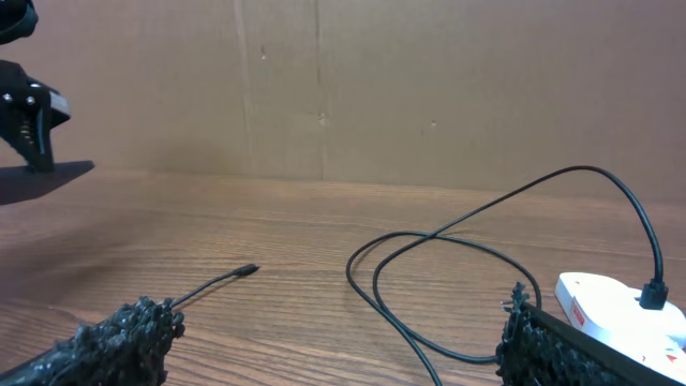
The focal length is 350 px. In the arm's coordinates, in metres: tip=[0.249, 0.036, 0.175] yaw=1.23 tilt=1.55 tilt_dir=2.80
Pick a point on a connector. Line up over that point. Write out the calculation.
Connector: at (654, 295)
Spot straight below the gripper: below the picture
Gap right in the picture: about 0.234 m
Gap up in the picture: about 0.132 m
Picture right, in the arm's axes = (cos(yaw), sin(yaw)) = (cos(1.23), sin(1.23)) = (0.334, 0.942)
Picture up, in the arm's axes = (-sin(yaw), cos(yaw)) = (-0.942, 0.334)
Move = gap right * picture right + gap up * picture up = 0.234 * (0.334, 0.942) + 0.132 * (-0.942, 0.334) = (-0.046, 0.265) m
Goal = tip + move = (0.249, 0.036) + (-0.046, 0.265) = (0.203, 0.301) m
Distance to move = sqrt((-0.046)^2 + 0.265^2) = 0.269 m
Already lined up (within 0.02 m)? 0.269 >= 0.02, so no
